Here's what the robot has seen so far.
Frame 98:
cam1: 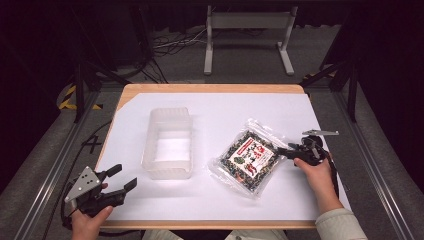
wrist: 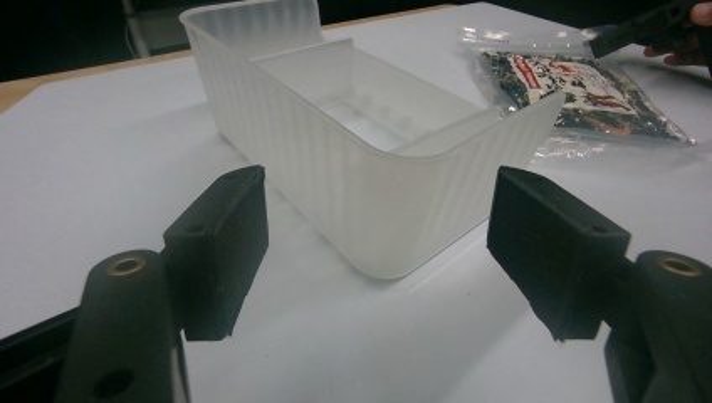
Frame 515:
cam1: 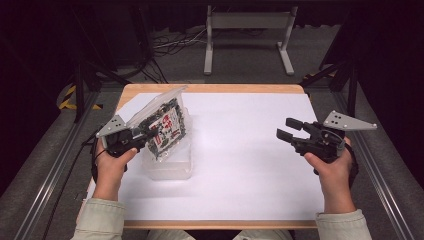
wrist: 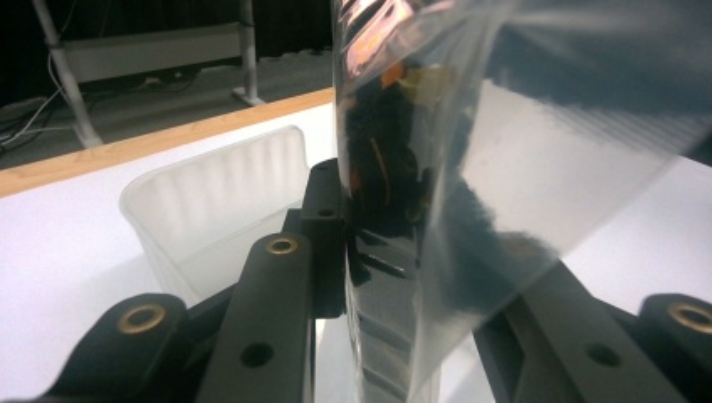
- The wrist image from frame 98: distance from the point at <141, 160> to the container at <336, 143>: 20.1 centimetres.
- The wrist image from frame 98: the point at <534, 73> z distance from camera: 39.3 centimetres.
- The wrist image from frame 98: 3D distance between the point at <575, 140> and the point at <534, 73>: 11.3 centimetres.
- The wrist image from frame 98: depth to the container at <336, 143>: 15.7 centimetres.
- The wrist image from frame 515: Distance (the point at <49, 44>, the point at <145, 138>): 125.7 centimetres.
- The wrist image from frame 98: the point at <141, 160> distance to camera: 28.1 centimetres.
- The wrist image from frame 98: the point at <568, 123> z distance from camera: 32.5 centimetres.
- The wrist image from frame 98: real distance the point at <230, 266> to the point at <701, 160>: 40.8 centimetres.
